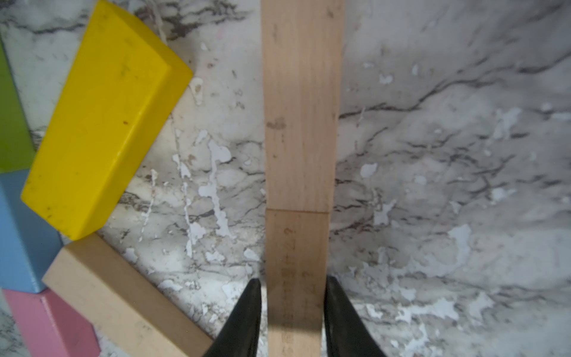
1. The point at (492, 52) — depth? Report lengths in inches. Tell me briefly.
The distance from the camera to the point at (492, 52) is 2.6 in.
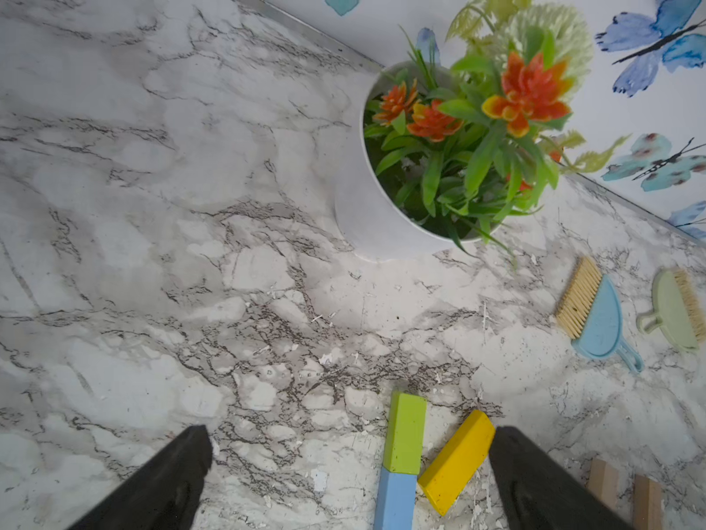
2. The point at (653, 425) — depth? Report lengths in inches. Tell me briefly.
The distance from the camera to the point at (653, 425) is 16.1 in.
